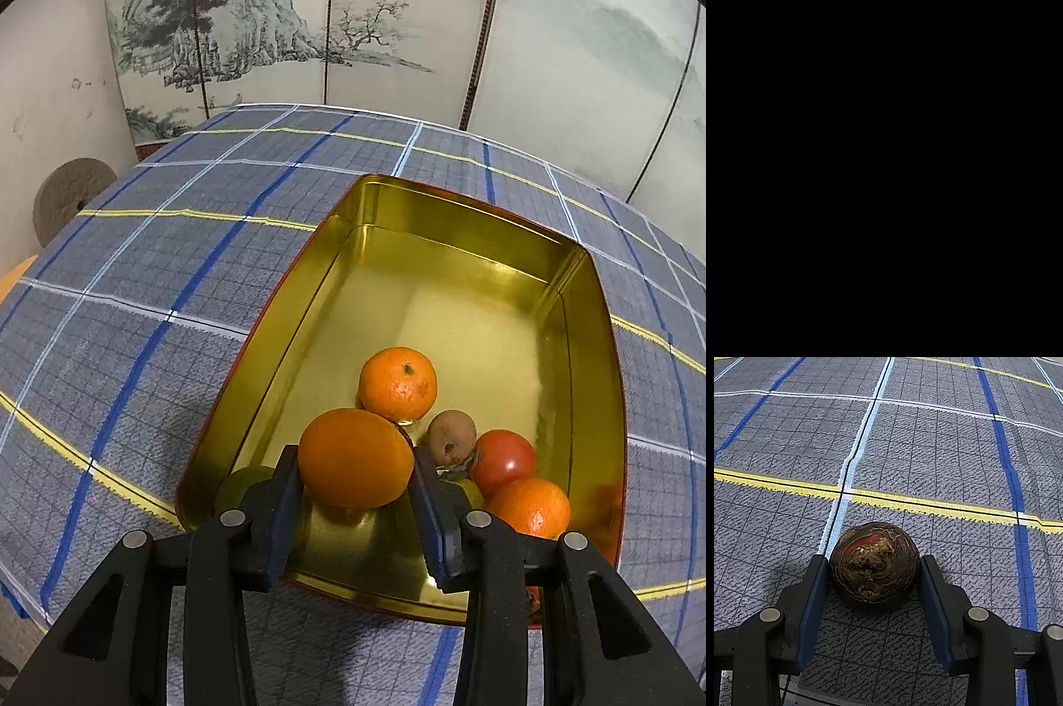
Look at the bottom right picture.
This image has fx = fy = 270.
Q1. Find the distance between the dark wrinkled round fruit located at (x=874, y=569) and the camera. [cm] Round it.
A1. Approx. 10 centimeters.

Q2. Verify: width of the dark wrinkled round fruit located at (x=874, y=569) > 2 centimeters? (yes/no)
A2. Yes.

